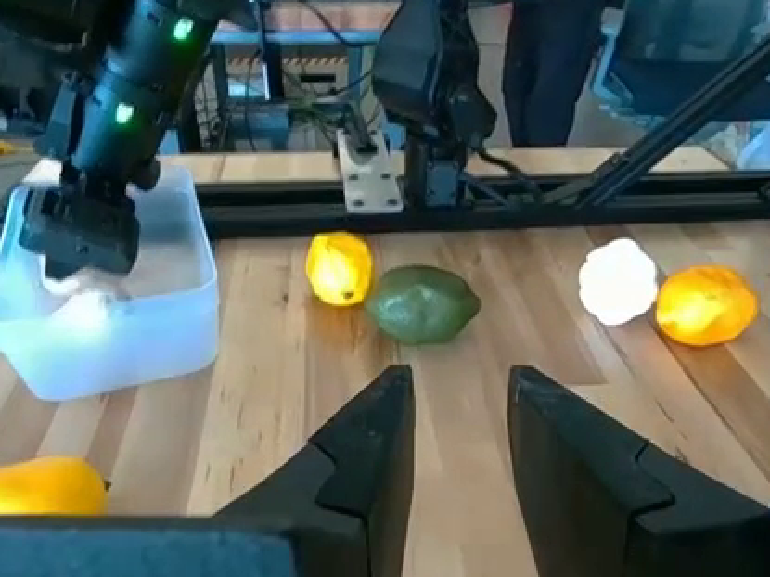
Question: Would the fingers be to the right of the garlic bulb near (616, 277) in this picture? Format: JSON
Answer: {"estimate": false}

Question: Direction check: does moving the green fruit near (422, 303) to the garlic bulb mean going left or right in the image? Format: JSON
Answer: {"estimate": "right"}

